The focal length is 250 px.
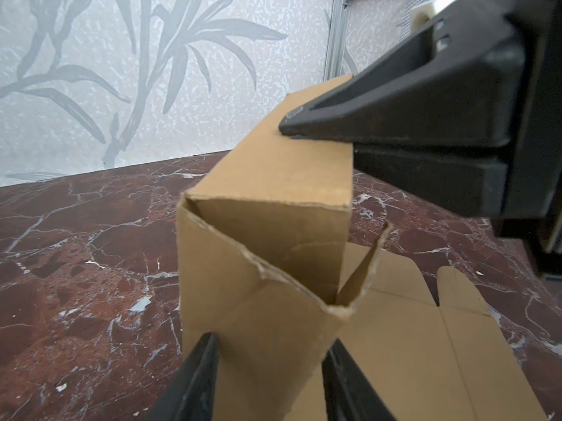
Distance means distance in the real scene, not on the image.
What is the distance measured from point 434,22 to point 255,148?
7.8 centimetres

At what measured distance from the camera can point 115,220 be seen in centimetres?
35.8

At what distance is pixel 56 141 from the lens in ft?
1.506

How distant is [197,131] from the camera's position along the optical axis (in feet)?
1.987

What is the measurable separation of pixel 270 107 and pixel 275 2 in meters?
0.225

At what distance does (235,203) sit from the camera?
0.068 metres

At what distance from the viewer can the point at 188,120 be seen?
0.582 meters

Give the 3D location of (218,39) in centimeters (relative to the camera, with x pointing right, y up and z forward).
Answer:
(-14.3, 36.3, 54.9)

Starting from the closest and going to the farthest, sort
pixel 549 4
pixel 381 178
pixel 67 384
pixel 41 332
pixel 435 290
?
pixel 549 4
pixel 381 178
pixel 67 384
pixel 41 332
pixel 435 290

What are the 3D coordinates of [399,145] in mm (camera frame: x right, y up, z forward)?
(37, 19, 80)

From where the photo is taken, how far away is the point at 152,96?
52.2 centimetres

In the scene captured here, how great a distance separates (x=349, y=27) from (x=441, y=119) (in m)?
0.761

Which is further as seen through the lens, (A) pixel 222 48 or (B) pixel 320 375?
(A) pixel 222 48

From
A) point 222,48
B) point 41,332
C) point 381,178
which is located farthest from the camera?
point 222,48

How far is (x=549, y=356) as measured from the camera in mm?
240

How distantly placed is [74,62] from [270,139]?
542 millimetres

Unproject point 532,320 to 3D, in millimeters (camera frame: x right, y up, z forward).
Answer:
(257, -105, 272)

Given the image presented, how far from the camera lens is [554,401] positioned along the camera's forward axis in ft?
0.687

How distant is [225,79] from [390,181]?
23.94 inches

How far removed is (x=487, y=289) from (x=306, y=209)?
342mm

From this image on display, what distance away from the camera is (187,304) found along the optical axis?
0.085 metres

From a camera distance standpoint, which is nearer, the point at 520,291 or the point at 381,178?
the point at 381,178

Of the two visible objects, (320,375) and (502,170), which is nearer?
(502,170)
